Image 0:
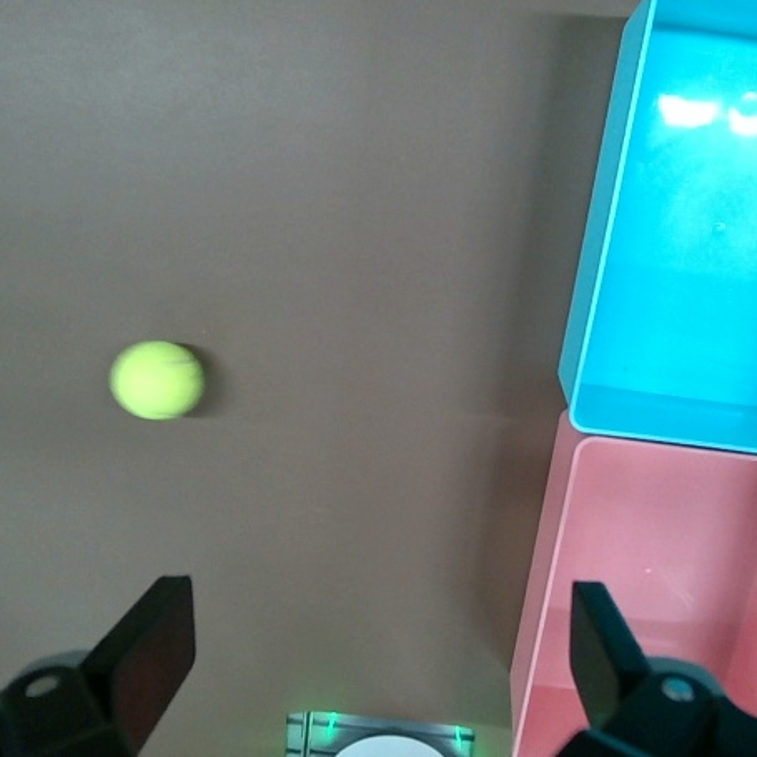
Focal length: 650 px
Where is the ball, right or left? left
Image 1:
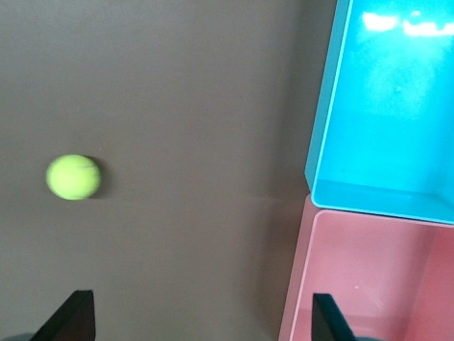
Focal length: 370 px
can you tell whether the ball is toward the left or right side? left
